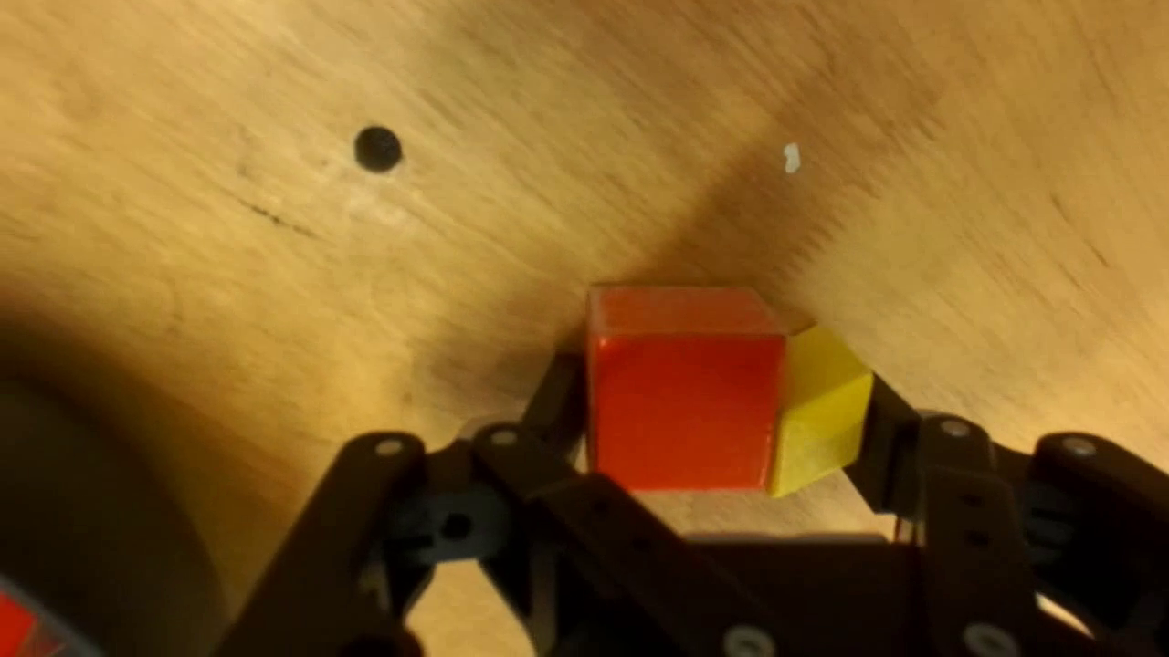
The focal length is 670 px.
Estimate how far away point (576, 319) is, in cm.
15.4
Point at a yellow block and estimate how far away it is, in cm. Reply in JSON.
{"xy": [823, 416], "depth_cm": 13.7}
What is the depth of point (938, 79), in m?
0.139
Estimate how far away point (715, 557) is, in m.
0.088
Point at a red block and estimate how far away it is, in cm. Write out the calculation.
Position in the image: (689, 411)
Edges: (686, 287), (686, 489)
Apparent size = 489 − 287 = 202 px
Real size ≈ 4.3 cm
Depth = focal length × real size ÷ apparent size = 670 × 4.3 ÷ 202 = 14.3 cm
